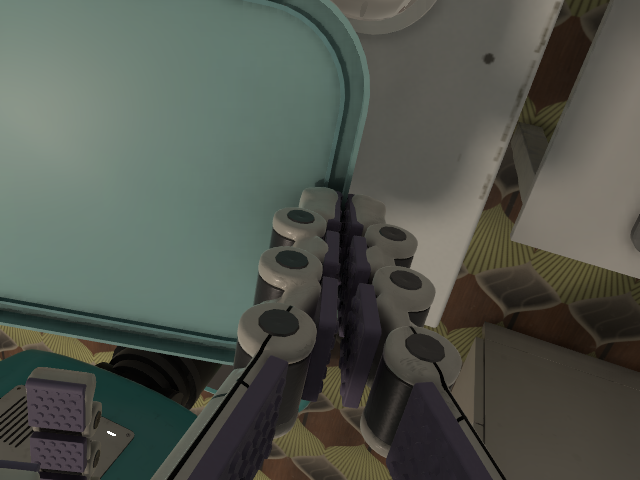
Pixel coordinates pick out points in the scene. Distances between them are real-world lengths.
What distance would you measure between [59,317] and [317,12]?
0.489 feet

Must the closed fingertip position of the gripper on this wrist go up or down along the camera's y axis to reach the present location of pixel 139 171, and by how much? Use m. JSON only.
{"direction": "up", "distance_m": 0.024}

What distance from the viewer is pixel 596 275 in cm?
101.4

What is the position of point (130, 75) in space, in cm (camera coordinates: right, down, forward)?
(-5.7, -5.0, 14.7)

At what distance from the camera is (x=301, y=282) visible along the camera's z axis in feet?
0.351

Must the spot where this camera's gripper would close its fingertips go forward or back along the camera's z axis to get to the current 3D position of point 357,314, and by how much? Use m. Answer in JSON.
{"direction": "back", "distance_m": 0.043}

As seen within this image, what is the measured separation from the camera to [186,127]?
15.4 centimetres

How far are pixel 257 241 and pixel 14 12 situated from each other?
99mm

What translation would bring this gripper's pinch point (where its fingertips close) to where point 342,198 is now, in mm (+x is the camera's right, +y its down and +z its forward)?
(2, -15, 7)

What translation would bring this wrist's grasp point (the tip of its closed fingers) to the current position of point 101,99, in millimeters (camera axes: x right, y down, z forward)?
(-74, -45, 1)

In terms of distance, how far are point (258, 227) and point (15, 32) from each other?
3.64 inches

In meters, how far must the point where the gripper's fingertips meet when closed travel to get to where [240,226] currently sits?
0.039

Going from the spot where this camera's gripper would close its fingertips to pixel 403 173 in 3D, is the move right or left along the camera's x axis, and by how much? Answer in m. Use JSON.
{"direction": "right", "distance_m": 0.042}

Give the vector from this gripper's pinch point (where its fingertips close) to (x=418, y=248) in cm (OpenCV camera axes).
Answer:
(5.4, 0.3, 14.3)

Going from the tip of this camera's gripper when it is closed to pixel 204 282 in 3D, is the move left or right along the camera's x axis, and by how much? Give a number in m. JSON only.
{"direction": "left", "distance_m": 0.049}

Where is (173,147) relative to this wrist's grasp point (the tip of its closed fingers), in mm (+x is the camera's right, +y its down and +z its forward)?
(-53, -32, 7)

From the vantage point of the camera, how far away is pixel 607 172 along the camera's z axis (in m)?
0.518

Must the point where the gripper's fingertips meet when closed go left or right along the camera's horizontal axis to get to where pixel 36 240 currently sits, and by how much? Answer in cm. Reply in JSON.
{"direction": "left", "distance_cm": 10.8}

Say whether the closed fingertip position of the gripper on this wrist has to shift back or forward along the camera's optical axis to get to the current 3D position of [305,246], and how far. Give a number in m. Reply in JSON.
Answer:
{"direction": "back", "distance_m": 0.026}

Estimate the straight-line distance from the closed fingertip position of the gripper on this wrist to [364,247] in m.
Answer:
0.023
